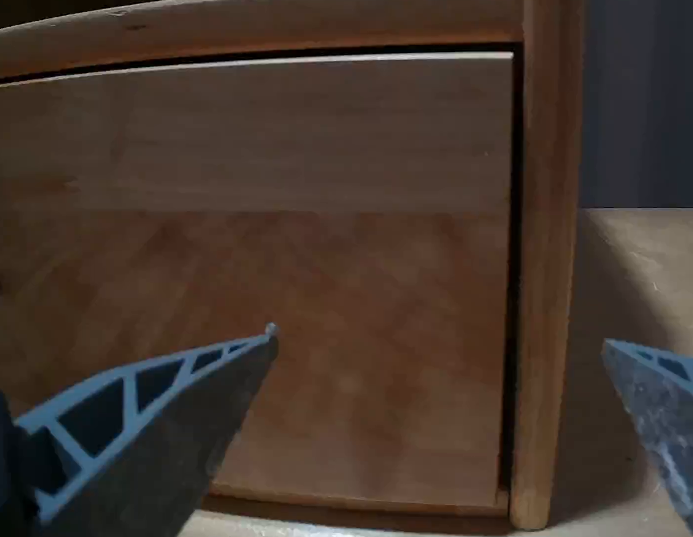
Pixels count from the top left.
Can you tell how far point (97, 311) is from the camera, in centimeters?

Point (97, 311) has a depth from the camera of 15.8 cm.

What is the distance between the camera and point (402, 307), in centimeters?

From the viewpoint of this photo, point (402, 307) is 13.2 cm away.

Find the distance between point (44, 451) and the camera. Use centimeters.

The camera is separated from point (44, 451) by 6.7 cm.

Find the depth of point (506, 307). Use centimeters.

The camera is separated from point (506, 307) by 12.7 cm.

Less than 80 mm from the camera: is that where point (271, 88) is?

no

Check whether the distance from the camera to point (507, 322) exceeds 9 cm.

yes

